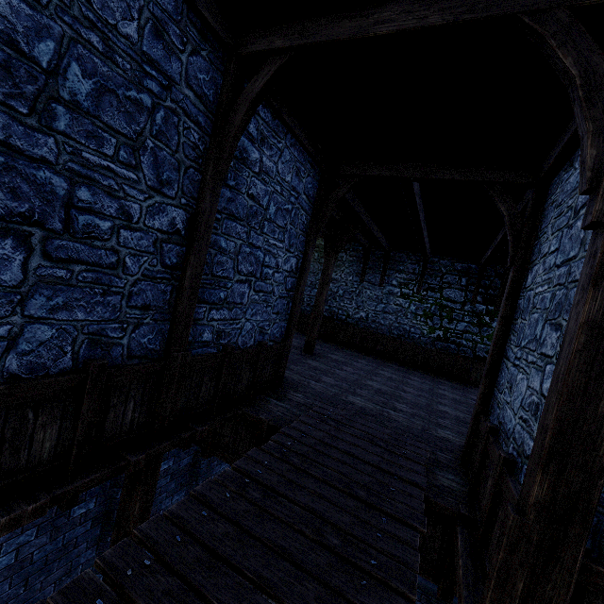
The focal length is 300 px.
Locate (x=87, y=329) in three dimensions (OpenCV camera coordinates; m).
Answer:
(-2.04, 0.26, 2.87)

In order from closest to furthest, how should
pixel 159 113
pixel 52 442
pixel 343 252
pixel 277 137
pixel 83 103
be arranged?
1. pixel 83 103
2. pixel 52 442
3. pixel 159 113
4. pixel 277 137
5. pixel 343 252

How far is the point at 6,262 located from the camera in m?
2.24

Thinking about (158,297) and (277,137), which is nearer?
(158,297)

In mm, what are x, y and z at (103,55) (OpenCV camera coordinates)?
(-1634, -2030, 2484)

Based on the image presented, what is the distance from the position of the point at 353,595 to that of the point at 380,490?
1435 millimetres

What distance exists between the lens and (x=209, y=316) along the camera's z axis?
4.33 meters

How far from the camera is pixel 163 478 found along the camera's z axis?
5.89 metres

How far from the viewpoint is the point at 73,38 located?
7.51 feet

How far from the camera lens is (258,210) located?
4.77 metres

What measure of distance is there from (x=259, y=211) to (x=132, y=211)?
213 cm

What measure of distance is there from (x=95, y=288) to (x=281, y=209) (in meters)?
3.33

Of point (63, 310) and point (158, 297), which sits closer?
point (63, 310)

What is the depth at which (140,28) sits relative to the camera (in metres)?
2.68

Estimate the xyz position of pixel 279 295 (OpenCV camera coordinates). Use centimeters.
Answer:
(-44, -12, 601)

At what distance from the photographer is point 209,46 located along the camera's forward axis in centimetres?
334

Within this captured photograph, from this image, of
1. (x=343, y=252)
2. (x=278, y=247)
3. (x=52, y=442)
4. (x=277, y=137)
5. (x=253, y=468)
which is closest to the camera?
(x=52, y=442)

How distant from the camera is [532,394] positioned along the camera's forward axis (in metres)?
3.15

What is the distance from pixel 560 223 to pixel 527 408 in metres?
2.30

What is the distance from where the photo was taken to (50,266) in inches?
98.2

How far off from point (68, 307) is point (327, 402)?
5.13 m

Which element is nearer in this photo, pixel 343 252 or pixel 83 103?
pixel 83 103

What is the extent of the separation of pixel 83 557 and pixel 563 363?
6.84m
